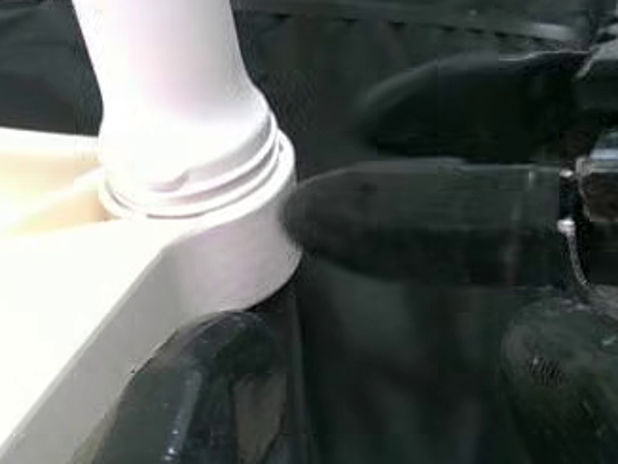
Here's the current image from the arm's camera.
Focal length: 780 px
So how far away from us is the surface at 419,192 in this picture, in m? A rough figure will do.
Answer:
around 0.15 m
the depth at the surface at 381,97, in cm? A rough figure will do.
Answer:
around 22 cm
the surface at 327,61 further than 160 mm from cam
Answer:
yes
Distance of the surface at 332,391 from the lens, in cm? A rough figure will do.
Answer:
around 21 cm
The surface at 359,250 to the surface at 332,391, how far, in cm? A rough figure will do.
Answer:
around 5 cm
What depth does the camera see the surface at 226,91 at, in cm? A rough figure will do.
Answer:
around 20 cm
